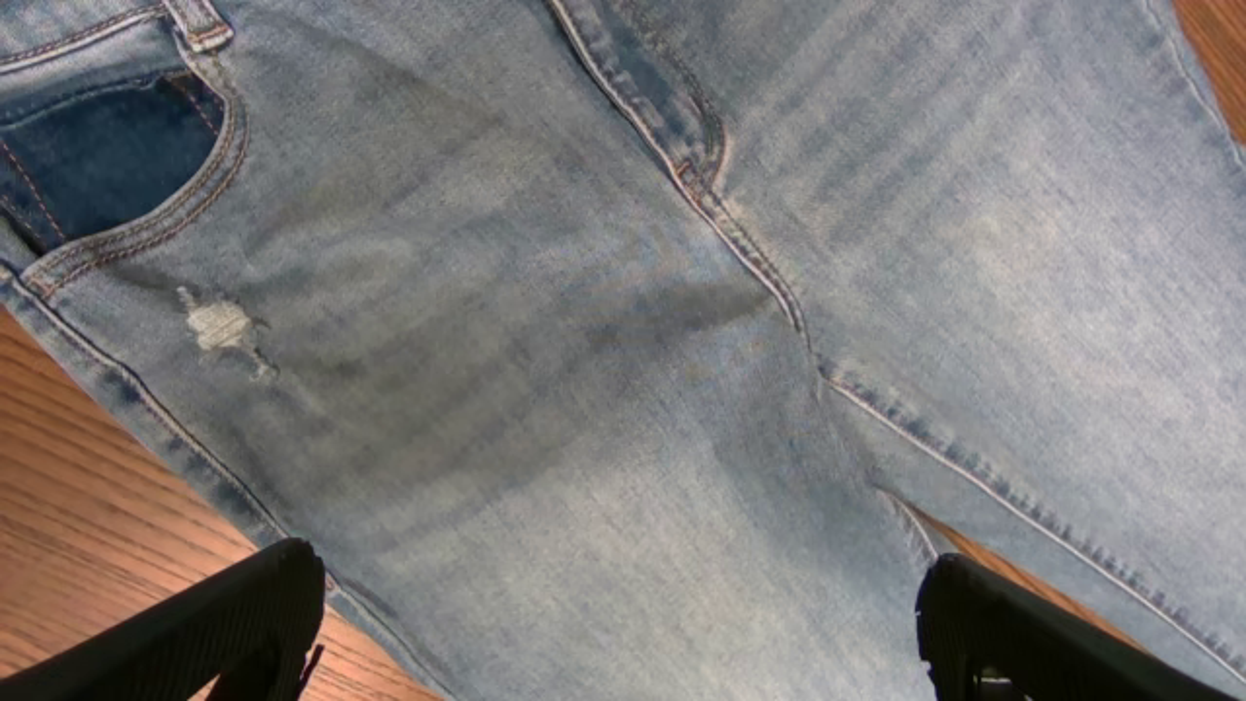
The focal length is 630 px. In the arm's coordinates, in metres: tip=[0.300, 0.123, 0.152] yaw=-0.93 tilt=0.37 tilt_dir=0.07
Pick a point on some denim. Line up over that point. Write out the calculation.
Denim: pixel (620, 293)
Spot straight below the gripper: (539, 378)
Gap right in the image: about 0.032 m
Gap up in the image: about 0.034 m
Image right, in the arm's axes = (cos(yaw), sin(yaw)) = (cos(-0.93), sin(-0.93)) = (0.598, -0.802)
Image up, in the arm's axes = (-sin(yaw), cos(yaw)) = (0.802, 0.598)
Move = gap right * image right + gap up * image up = 0.032 * (0.598, -0.802) + 0.034 * (0.802, 0.598) = (0.046, -0.005) m
Target = tip + move = (0.300, 0.123) + (0.046, -0.005) = (0.346, 0.118) m
Length of the move = sqrt(0.046^2 + (-0.005)^2) = 0.046 m
Lined up before moving (within 0.02 m)? 0.046 >= 0.02, so no
